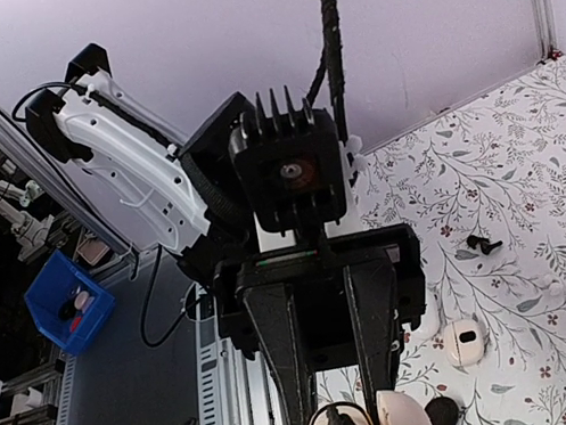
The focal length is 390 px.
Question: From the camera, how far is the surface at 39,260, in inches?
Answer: Approximately 46.9 inches.

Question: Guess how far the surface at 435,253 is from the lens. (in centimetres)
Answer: Approximately 49.8 centimetres.

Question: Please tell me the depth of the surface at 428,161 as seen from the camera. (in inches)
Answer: Approximately 24.1 inches.

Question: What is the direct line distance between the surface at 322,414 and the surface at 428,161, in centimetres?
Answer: Approximately 56.7 centimetres.

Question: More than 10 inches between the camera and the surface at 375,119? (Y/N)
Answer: Y.

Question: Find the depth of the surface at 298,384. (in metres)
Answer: Approximately 0.132 metres.

